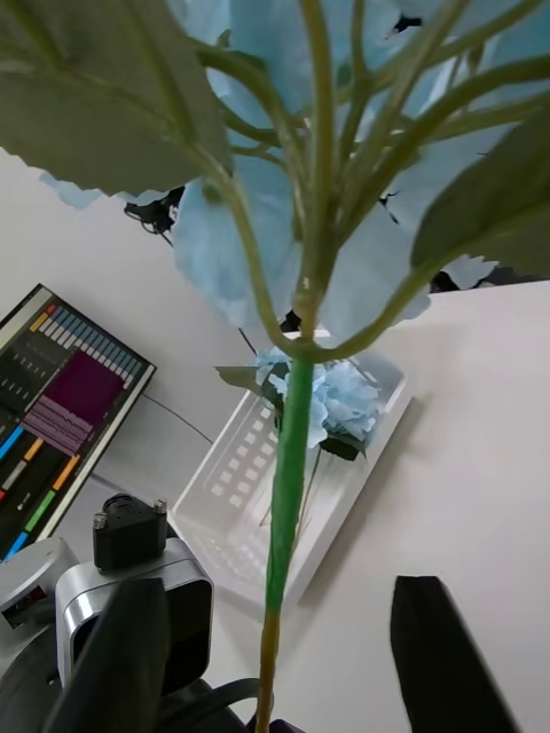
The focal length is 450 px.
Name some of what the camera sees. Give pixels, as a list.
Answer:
- green stem [285, 481]

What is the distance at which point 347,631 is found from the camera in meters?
0.469

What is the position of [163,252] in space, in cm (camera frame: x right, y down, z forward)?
(-50.6, -55.3, 215.0)

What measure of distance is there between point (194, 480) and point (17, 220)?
1690 mm

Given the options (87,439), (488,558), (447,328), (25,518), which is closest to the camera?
(488,558)

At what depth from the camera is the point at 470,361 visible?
563mm

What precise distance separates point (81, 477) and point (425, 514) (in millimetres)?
1610

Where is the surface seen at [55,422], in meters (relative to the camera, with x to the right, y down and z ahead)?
(-0.856, 0.217, 1.797)

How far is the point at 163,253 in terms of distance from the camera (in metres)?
2.151

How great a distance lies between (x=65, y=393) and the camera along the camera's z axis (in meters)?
1.859

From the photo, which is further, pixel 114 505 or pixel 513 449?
pixel 513 449

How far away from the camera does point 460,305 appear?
64.6cm

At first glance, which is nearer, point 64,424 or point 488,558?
point 488,558

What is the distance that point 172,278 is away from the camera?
218.3 centimetres

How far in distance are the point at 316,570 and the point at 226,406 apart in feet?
5.905

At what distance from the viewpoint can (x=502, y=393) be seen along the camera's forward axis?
0.492m

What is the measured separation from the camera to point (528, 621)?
1.128ft

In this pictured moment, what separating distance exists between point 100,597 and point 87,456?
6.091ft
